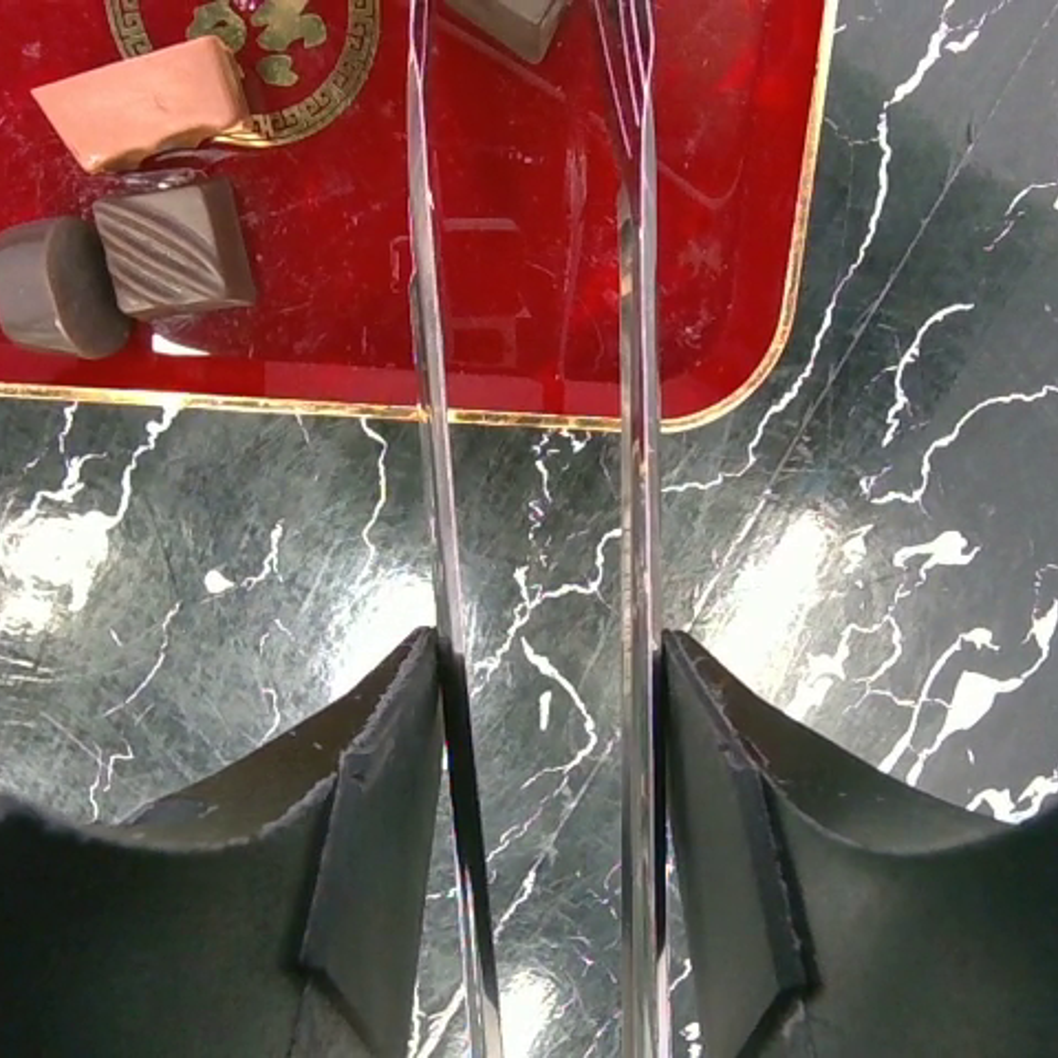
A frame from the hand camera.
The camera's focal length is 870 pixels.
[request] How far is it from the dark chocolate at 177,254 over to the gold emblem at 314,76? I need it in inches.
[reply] About 1.9 inches.
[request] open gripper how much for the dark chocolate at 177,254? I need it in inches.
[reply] About 1.1 inches.
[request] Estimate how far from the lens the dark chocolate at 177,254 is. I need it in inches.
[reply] About 6.9 inches.
